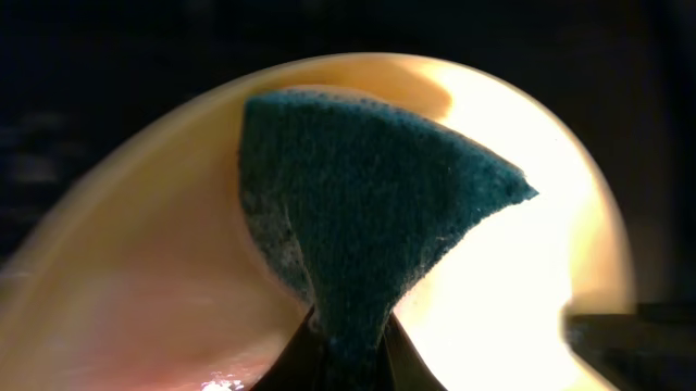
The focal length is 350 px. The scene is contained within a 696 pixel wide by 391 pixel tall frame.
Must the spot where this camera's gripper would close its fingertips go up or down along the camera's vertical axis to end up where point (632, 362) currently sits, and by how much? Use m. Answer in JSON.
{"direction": "down", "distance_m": 0.022}

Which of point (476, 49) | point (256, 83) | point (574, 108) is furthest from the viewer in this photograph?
point (574, 108)

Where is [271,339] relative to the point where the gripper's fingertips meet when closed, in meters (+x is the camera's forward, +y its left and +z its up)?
(0.007, 0.022, -0.008)

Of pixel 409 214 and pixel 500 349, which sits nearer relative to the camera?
pixel 409 214

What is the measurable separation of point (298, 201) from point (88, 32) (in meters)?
0.060

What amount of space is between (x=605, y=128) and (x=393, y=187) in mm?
124

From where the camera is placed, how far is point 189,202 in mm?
92

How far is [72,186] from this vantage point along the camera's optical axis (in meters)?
0.080

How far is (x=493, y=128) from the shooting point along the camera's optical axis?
0.128 metres

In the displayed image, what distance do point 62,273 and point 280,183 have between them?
0.183 ft

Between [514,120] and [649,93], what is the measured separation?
82 millimetres

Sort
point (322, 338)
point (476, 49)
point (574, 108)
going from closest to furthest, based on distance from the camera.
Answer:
point (322, 338) < point (476, 49) < point (574, 108)

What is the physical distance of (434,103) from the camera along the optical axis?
0.117 meters

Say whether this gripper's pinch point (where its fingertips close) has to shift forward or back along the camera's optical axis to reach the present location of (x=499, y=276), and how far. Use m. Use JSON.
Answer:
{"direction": "forward", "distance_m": 0.043}

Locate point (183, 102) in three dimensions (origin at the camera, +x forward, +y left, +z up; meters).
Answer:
(0.087, 0.042, 0.023)

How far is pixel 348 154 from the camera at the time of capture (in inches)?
3.20

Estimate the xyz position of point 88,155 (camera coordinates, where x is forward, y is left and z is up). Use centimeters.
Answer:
(8.1, 6.1, 0.9)

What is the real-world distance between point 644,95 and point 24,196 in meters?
0.224

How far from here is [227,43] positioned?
89 mm

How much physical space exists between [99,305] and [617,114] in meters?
0.200

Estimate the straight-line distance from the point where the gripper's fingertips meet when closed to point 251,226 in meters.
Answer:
0.036

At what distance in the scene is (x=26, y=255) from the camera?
7.9 cm

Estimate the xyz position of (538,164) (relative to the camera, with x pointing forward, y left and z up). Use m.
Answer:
(0.142, -0.076, 0.013)

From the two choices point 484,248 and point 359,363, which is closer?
point 359,363

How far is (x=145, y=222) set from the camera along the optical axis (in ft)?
0.293

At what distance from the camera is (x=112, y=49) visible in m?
0.080

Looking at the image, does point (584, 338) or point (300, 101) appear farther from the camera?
point (584, 338)
